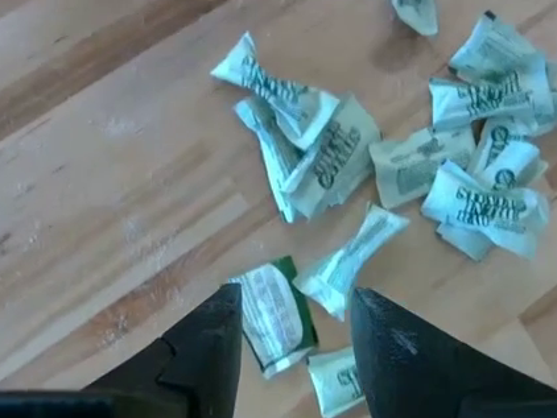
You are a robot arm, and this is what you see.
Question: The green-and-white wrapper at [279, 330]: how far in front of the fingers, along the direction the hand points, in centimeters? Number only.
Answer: 8.2

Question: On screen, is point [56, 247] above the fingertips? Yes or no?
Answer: Yes.

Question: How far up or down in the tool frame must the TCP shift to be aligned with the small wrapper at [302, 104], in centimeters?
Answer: 4.5 up

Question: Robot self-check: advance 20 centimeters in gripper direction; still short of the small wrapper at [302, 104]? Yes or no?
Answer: No.

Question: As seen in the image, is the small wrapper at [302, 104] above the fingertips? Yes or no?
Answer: Yes.

